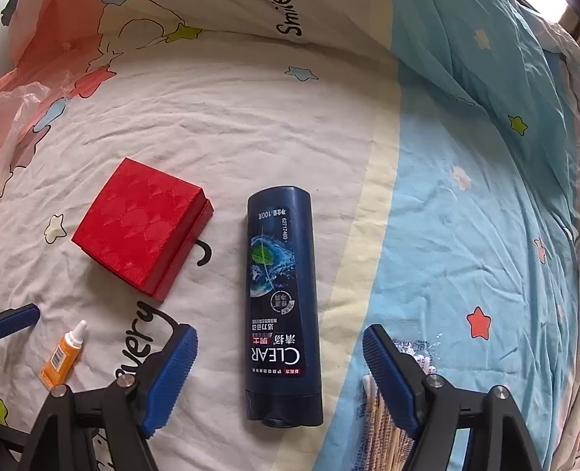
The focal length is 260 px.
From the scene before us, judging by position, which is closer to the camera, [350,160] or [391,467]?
[391,467]

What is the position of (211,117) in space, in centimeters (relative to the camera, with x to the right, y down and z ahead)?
(-6.7, -10.6, 20.2)

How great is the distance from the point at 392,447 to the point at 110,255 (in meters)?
0.217

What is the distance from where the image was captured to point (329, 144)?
0.205 metres

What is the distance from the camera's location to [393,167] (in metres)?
0.206

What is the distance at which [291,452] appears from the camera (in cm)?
11.6

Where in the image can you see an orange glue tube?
[62, 357]

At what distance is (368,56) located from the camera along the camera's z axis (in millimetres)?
252

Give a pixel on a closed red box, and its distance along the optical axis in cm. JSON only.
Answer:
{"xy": [141, 232], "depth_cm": 12.4}

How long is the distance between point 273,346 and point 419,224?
0.488ft

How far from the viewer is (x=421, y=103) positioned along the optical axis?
9.84 inches

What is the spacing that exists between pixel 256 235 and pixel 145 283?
67 mm

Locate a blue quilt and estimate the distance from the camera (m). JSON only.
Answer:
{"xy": [486, 226], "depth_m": 0.201}

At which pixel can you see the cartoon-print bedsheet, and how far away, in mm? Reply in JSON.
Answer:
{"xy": [237, 122], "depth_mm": 203}

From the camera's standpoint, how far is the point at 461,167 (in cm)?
22.2

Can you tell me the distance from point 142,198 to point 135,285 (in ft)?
0.170

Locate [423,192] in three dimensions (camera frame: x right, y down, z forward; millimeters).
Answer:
(117, -40, 201)

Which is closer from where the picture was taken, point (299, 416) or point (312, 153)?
point (299, 416)

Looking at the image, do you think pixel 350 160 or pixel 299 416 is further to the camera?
pixel 350 160

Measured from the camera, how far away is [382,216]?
186 millimetres

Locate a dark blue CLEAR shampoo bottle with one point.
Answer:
[282, 309]

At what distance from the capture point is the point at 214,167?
0.183m
